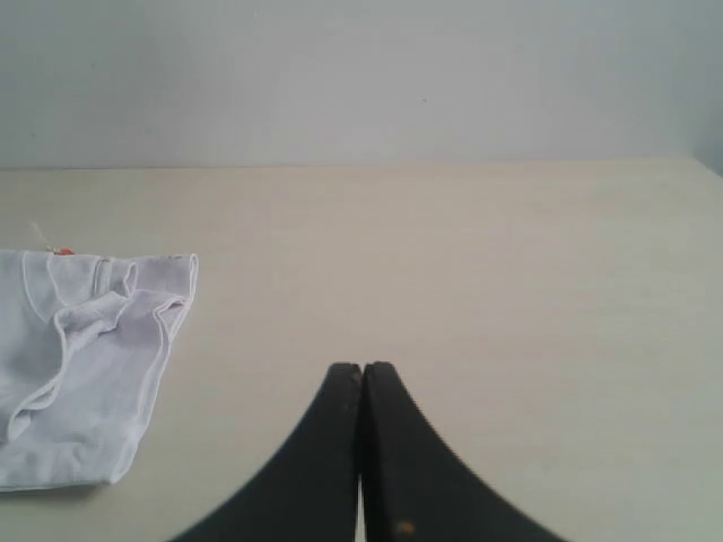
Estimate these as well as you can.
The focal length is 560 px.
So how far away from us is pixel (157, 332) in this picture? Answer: 40.2 centimeters
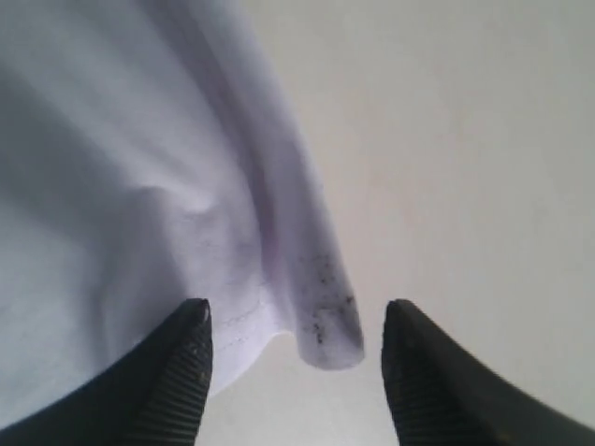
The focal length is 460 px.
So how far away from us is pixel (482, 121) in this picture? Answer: 18.9 centimeters
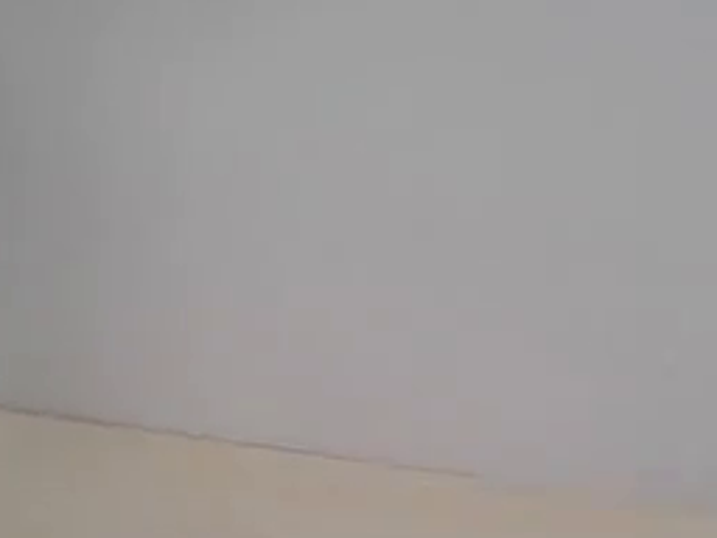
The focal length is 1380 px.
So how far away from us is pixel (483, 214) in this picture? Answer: 65.4 centimeters
